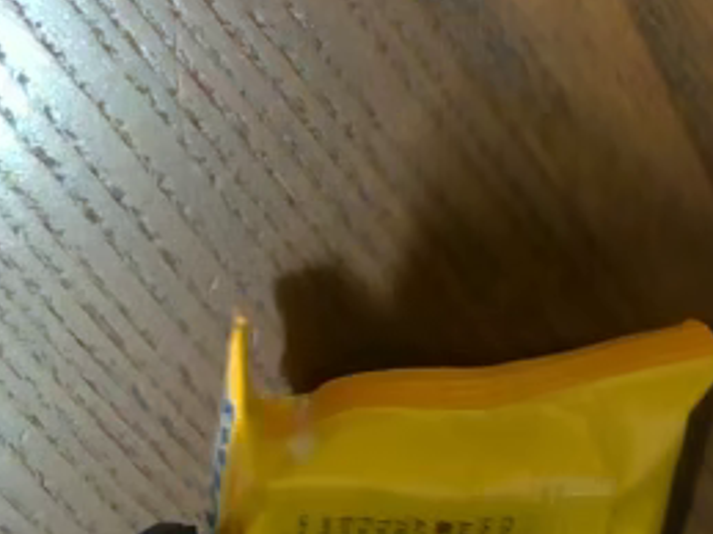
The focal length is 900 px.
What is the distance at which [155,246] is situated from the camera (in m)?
0.111

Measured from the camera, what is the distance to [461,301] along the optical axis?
11.2 cm

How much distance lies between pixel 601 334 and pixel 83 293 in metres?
0.065

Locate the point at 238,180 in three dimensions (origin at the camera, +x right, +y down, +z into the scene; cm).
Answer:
(-1.4, -1.0, 10.8)

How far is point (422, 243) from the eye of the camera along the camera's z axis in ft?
0.359

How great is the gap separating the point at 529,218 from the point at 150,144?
0.046 m

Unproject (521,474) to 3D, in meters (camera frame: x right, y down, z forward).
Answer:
(0.018, 0.022, 0.095)

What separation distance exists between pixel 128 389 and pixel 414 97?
0.052m

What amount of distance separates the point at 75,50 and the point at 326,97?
2.8 cm

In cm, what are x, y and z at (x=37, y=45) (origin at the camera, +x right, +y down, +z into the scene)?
(-3.5, -2.5, 10.4)

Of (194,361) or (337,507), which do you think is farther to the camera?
(194,361)

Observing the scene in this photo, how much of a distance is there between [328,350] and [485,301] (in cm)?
2.1

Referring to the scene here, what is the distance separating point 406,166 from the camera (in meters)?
0.106

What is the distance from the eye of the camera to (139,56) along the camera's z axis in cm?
10.4

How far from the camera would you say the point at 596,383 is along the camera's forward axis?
0.098 m

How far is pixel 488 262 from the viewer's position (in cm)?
11.0

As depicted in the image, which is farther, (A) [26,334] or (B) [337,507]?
(A) [26,334]

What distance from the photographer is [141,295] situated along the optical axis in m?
0.114

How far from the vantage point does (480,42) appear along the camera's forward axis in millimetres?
101
